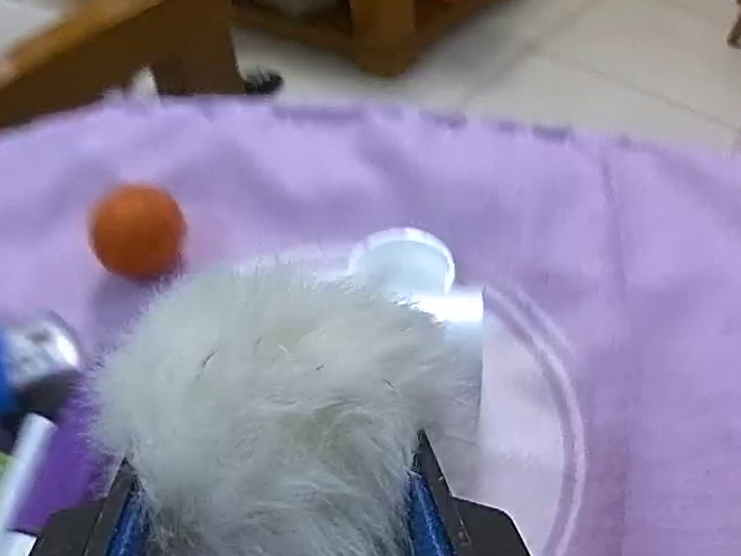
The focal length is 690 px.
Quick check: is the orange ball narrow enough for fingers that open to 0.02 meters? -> no
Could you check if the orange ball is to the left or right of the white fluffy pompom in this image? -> left
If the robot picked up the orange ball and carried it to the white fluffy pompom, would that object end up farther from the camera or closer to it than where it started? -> closer
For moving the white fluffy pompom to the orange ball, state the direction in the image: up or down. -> up
